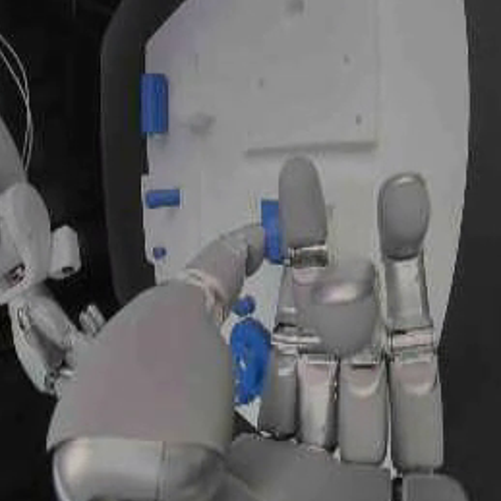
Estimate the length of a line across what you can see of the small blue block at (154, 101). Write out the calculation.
True span ≈ 6.5 cm
Edge pixels: (154, 74), (154, 136)
Apparent span = 136 - 74 = 62 px
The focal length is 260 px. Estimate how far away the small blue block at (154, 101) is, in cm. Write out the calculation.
Depth = focal length * true span / apparent span = 260 * 6.5 / 62 = 27.3 cm
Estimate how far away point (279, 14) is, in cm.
15.8
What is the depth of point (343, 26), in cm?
12.9
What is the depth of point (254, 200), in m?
0.224
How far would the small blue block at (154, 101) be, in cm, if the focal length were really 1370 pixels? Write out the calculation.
Depth = focal length * true span / apparent span = 1370 * 6.5 / 62 = 143.6 cm
